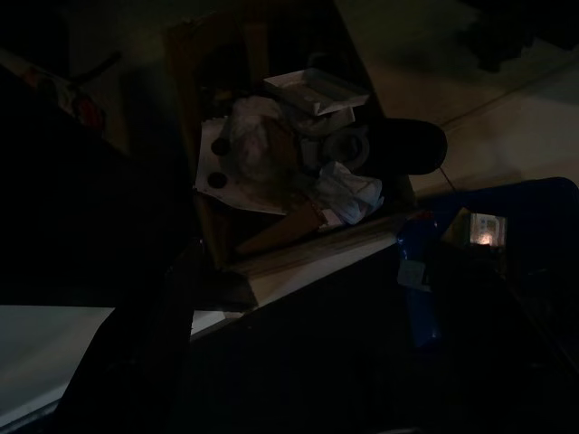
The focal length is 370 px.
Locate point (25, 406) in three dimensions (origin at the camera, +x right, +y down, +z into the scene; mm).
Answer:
(-455, 320, 634)

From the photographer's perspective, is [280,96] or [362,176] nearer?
[362,176]

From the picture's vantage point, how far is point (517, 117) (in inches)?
27.92

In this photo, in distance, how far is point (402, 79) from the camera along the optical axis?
772 millimetres

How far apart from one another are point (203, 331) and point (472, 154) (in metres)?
0.610

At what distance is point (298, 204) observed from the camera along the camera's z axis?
53.8 centimetres

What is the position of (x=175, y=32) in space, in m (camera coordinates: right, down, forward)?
(-0.205, -0.332, 0.647)

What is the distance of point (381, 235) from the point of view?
0.637m

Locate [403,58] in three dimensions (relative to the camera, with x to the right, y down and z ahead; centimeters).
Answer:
(24.1, -34.5, 78.3)

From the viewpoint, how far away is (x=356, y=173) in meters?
0.533

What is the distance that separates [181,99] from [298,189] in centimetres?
26.2

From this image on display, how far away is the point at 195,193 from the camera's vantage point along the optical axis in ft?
1.795

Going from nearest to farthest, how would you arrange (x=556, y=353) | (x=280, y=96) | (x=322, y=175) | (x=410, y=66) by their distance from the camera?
(x=556, y=353)
(x=322, y=175)
(x=280, y=96)
(x=410, y=66)

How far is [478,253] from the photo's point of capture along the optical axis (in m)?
0.598

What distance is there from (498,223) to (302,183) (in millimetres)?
353

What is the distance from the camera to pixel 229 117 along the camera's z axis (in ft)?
1.920

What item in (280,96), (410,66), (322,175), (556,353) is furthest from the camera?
(410,66)

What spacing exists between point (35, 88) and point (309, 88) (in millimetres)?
505

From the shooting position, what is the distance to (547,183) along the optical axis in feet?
1.895

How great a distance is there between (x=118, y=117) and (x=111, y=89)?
0.078m

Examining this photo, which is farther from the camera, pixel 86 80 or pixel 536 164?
pixel 86 80

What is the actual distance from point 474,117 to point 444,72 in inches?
4.72

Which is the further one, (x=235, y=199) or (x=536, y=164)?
(x=536, y=164)
